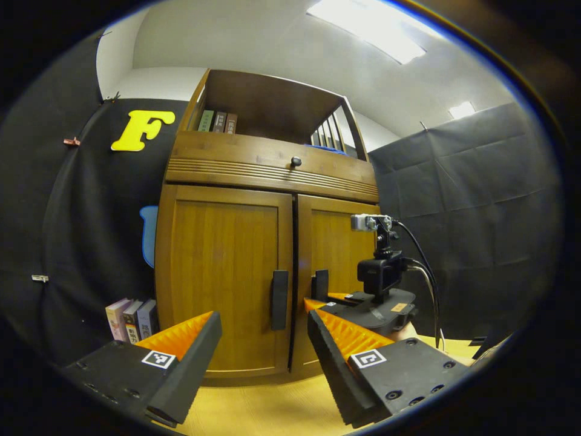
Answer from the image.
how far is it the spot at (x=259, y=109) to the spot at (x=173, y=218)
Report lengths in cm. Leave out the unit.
73.7
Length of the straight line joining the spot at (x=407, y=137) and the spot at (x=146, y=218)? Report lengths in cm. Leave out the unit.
168.6
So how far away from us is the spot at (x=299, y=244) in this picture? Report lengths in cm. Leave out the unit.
41.2
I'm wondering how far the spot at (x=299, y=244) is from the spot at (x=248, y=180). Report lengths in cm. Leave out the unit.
18.9
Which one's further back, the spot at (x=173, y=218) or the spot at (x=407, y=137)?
spot at (x=407, y=137)
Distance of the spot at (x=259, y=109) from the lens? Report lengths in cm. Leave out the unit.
76.6
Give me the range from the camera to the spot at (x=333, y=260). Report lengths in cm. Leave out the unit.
44.2
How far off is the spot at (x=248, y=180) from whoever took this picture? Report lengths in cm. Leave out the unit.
39.4
